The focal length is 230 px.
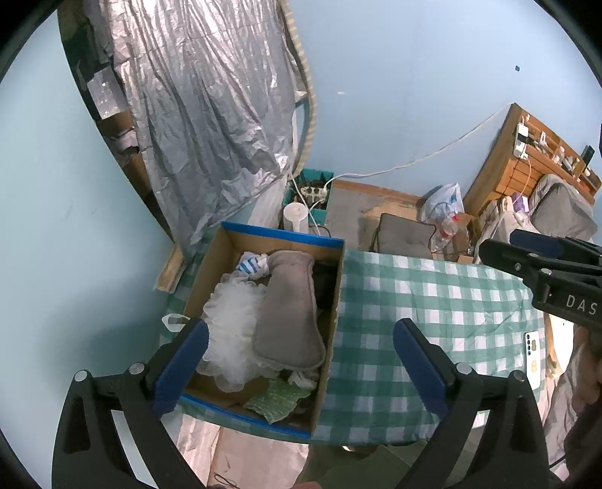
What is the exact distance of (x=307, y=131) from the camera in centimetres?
112.3

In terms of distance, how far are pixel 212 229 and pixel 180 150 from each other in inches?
8.71

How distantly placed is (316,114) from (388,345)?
113.4cm

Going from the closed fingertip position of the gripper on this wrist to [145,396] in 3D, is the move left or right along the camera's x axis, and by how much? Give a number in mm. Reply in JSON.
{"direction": "left", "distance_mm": 52}

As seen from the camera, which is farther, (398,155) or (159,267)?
(398,155)

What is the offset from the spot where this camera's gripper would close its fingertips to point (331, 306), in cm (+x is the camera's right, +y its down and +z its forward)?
(5.8, 6.2, 27.6)

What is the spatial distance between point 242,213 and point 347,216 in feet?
2.648

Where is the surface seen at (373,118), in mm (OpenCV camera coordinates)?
(403, -726, 1048)

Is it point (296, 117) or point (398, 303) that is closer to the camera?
point (398, 303)

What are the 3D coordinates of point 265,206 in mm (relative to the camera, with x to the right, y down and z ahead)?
(-158, -220, 1065)

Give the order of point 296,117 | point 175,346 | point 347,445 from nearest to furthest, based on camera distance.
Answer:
point 175,346, point 347,445, point 296,117

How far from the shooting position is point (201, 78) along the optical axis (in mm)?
337

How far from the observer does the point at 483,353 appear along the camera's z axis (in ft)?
1.142

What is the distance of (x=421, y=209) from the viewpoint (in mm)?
1368

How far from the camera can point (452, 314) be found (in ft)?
1.325

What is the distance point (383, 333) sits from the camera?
0.398 meters

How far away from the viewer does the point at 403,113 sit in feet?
3.177

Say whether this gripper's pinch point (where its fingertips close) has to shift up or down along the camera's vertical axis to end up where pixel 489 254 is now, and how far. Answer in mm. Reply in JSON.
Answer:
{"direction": "up", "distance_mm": 34}

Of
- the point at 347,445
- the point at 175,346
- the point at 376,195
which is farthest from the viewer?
the point at 376,195

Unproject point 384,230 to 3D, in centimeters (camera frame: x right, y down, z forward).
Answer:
(41.4, -10.9, 106.6)

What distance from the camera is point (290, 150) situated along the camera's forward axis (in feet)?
2.214

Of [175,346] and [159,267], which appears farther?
[159,267]

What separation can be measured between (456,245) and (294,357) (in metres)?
1.252

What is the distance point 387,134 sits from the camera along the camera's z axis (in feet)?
3.643

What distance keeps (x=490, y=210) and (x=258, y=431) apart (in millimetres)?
1473

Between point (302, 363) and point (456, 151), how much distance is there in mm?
1403

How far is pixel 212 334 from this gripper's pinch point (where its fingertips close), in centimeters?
22.5
